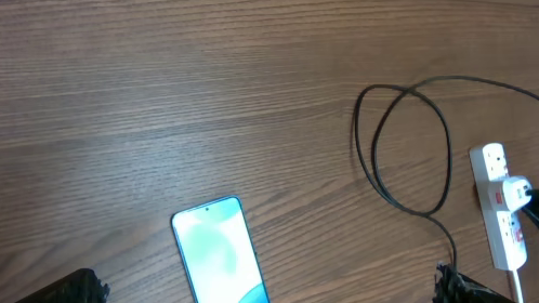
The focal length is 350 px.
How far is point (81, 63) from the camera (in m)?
0.338
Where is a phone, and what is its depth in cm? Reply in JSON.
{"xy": [209, 226], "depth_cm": 36.7}
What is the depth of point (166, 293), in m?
0.349
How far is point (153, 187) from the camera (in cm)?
35.5
